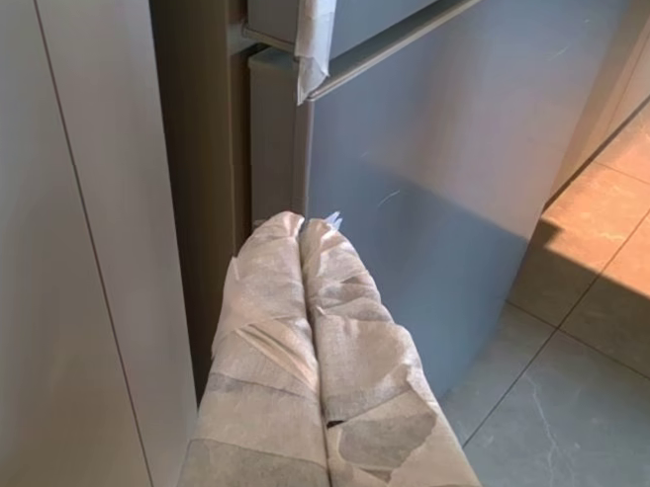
What's the distance from my viewpoint to the surface at (183,204) (inches)?
18.4 inches.

From the camera, how far is the surface at (151,417) (inches)?
21.7 inches.

Depth to the surface at (181,399), please. Answer in inches.
22.9 inches.

Give me the depth of the surface at (447,373). Answer in inches.
42.5 inches.

quick check: the surface at (399,70) or the surface at (117,409) closer to cam?
The surface at (399,70).

